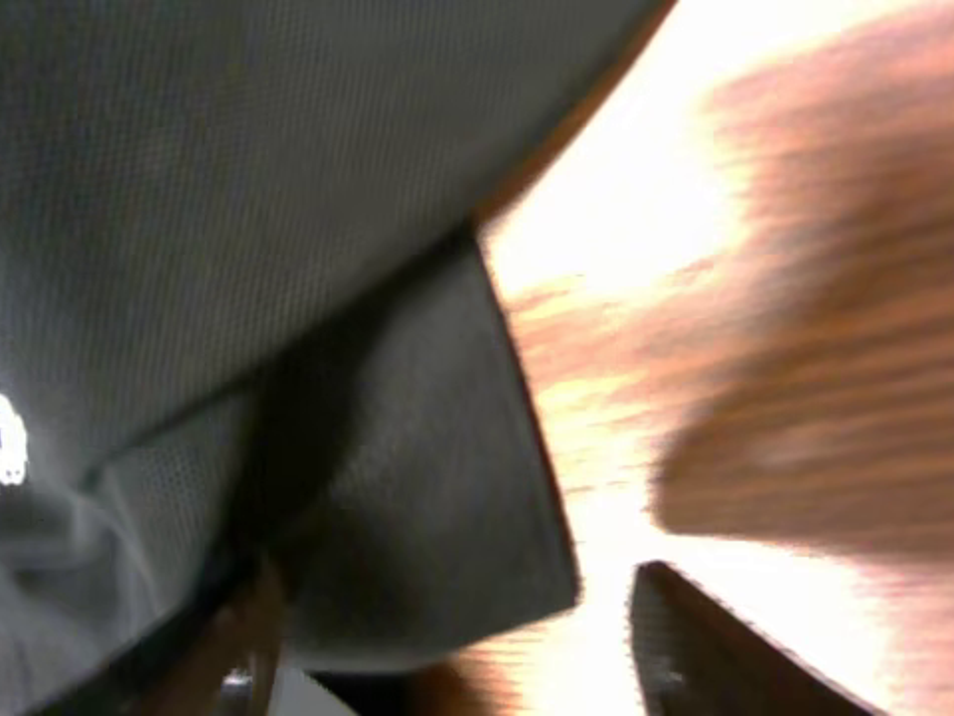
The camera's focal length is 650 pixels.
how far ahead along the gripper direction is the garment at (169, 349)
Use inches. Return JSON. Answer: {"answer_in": 0.8}
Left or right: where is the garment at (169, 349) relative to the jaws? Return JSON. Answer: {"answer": "left"}
